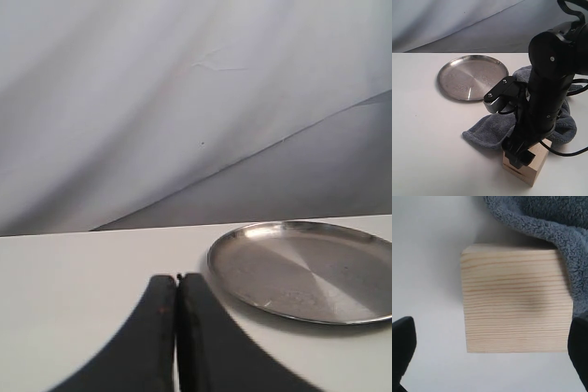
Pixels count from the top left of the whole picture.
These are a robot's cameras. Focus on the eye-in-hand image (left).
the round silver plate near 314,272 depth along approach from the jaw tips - 291 mm.
